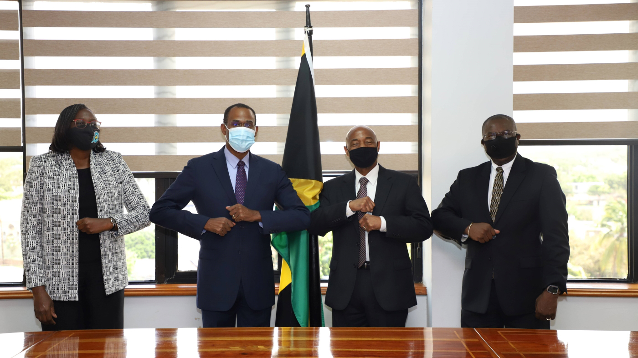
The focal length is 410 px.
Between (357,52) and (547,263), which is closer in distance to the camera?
(547,263)

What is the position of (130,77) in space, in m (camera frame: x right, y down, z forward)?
(-1.37, -0.74, 2.97)

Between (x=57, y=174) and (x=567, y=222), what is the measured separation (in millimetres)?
2751

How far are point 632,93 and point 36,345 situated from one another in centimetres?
379

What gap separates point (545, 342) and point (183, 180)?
5.97 feet

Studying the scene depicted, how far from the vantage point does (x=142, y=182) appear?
3051mm

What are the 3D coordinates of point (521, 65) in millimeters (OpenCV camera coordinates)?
(1476, -825, 2977)

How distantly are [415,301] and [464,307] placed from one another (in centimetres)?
27

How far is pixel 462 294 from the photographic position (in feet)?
7.55

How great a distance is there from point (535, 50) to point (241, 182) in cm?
234

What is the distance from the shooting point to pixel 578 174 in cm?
307

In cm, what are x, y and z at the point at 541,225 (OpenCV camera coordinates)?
(119, 25, 219)

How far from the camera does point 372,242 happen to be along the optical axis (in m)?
2.24

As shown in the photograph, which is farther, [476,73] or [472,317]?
[476,73]

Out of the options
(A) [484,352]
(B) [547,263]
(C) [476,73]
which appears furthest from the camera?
(C) [476,73]

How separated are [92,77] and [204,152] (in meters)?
0.97

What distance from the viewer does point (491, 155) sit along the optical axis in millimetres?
2303

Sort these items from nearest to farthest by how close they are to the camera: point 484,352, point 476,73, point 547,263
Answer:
point 484,352 < point 547,263 < point 476,73

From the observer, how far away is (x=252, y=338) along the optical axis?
58.4 inches

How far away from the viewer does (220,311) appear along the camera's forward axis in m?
2.15

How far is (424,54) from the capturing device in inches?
117

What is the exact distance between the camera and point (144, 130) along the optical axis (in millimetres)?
2977

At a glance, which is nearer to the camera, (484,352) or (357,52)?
(484,352)
